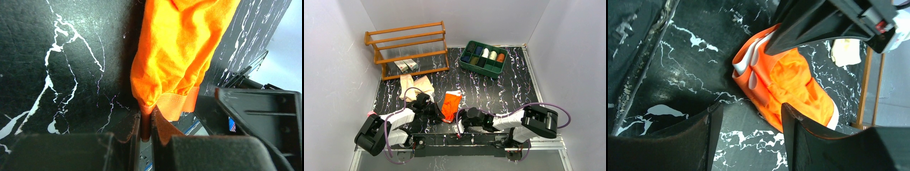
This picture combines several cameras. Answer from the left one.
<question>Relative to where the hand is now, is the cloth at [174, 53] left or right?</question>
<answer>My answer: right.</answer>
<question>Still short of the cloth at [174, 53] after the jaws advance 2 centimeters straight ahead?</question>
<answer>No</answer>
